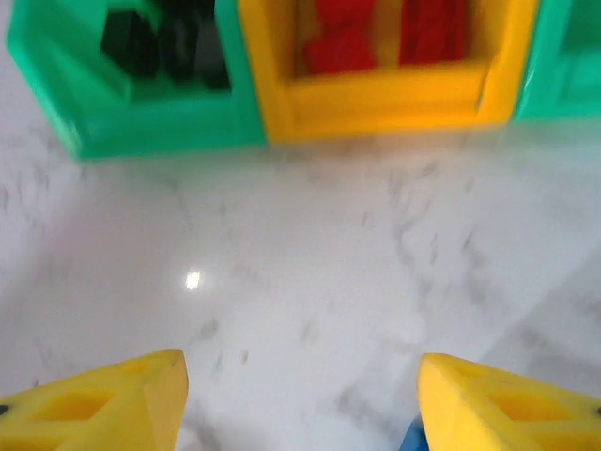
To look directly at the yellow bin at (x=474, y=91), should a person sharing the camera's viewpoint turn right or left?
Options: left | right
Answer:
right
For the red lego at (x=433, y=23) to stay on its side of the gripper but get farther away, must it move right or left in the camera's view?
Options: right | left
Answer:
right
In standard image coordinates, is the x value of the green bin at (x=105, y=113) greater than half the image width?
Options: yes | no
Answer:
no
